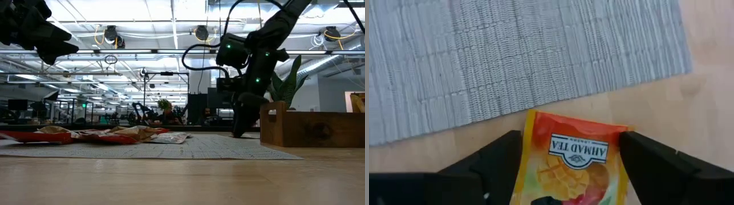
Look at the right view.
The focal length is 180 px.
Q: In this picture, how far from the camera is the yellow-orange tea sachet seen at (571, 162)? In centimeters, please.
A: About 10.0 centimeters
